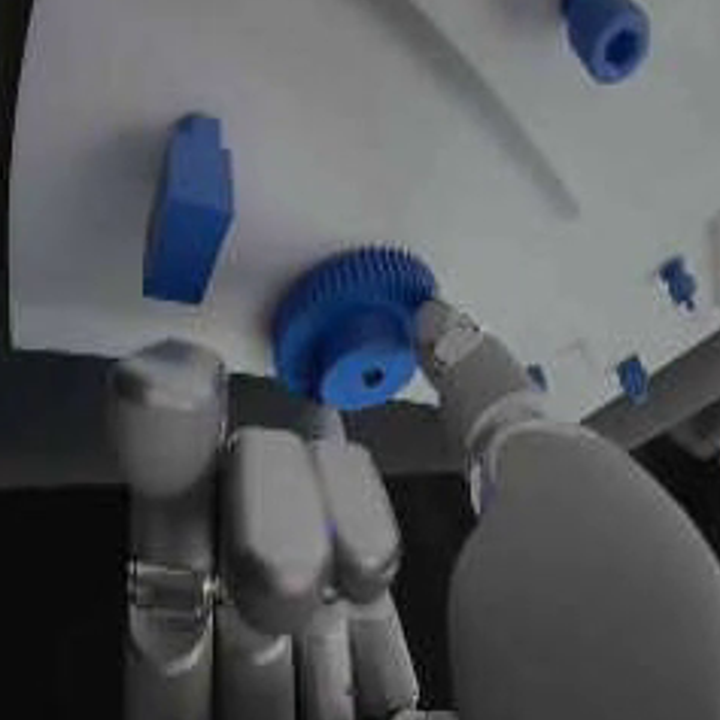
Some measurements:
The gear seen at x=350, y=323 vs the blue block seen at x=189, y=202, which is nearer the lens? The blue block
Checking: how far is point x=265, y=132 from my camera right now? Approximately 3.5 inches
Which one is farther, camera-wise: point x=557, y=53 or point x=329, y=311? Point x=329, y=311
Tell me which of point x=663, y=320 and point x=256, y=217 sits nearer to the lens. Point x=256, y=217
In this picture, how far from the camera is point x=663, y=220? Approximately 5.4 inches
